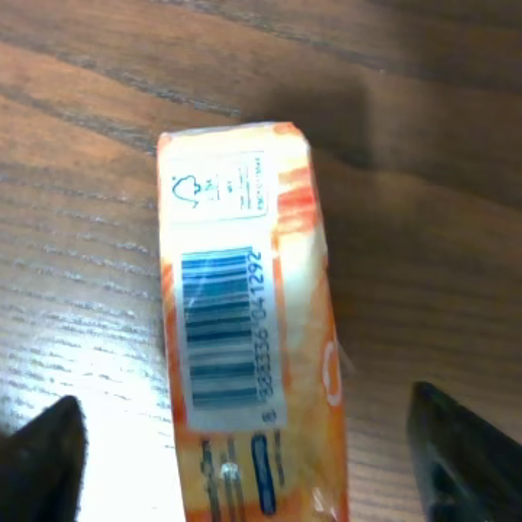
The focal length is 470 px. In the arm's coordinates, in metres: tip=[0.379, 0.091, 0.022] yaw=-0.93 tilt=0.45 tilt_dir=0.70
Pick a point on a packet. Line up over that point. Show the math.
Packet: pixel (248, 318)
Where the gripper would land: (235, 431)
Error right in the image ≈ 0.003 m
Error up in the image ≈ 0.025 m
Image right, in the arm's axes = (cos(yaw), sin(yaw)) = (cos(-0.93), sin(-0.93)) = (0.598, -0.802)
Image up, in the arm's axes = (-sin(yaw), cos(yaw)) = (0.802, 0.598)
Move = error right × image right + error up × image up = 0.003 × (0.598, -0.802) + 0.025 × (0.802, 0.598) = (0.022, 0.013) m
New position = tip + move = (0.379, 0.091) + (0.022, 0.013) = (0.401, 0.104) m
Length of the move = √(0.022² + 0.013²) = 0.026 m
Lined up before the move (within 0.02 m)? 0.026 ≥ 0.02, so no
